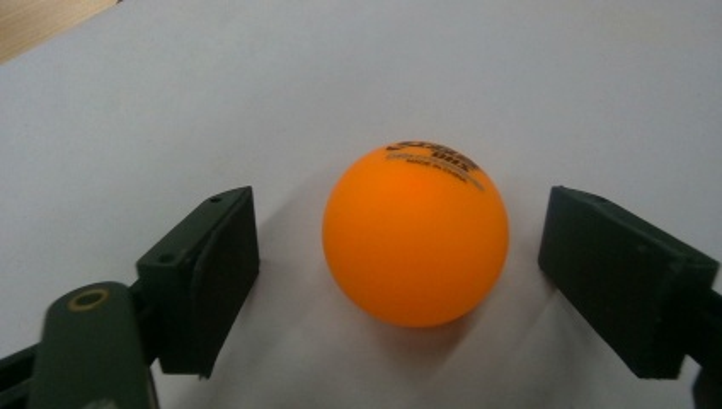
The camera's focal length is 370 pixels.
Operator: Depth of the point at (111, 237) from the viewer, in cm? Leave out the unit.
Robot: 10.7
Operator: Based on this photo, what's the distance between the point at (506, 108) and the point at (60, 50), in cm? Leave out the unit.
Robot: 16.9
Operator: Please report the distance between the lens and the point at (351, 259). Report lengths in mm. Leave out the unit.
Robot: 75
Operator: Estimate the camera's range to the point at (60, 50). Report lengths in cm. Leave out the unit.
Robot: 14.3
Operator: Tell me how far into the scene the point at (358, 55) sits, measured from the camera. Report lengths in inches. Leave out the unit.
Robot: 5.4
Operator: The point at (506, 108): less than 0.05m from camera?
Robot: No
